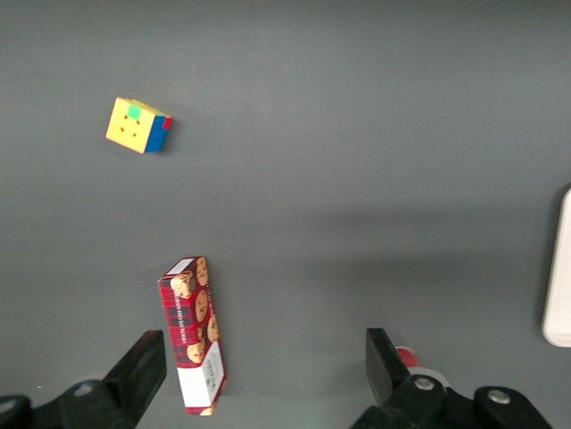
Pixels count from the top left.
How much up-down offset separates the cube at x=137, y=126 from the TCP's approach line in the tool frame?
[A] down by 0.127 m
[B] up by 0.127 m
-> B
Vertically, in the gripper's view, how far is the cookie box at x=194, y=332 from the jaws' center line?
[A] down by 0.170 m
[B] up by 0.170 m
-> A
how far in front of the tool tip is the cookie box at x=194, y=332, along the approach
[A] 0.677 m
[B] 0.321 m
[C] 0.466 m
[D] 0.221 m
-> B
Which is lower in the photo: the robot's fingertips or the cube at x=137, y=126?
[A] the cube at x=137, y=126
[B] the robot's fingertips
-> B
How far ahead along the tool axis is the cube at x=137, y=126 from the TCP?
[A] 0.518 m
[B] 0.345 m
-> B
